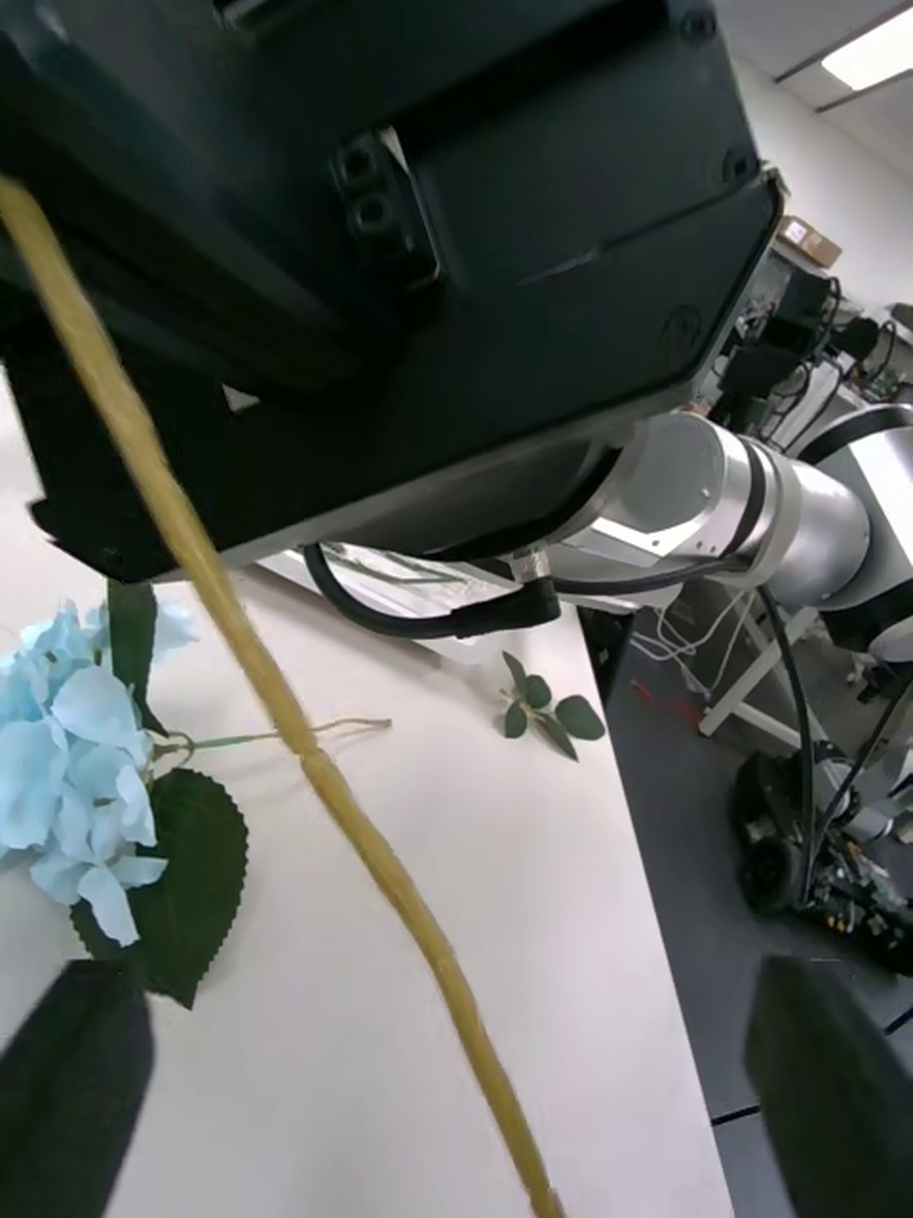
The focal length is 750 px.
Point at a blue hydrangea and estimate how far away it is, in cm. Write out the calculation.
Position in the image: (75, 758)
Endpoints: (83, 623), (83, 899)
Apparent size = 899 - 623 = 276 px
Real size ≈ 12.5 cm
Depth = focal length × real size / apparent size = 750 × 12.5 / 276 = 34.0 cm
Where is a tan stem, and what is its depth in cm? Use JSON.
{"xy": [86, 345], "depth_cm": 6.4}
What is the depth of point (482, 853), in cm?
52.2
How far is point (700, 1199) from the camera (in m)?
0.393
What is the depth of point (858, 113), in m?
4.435
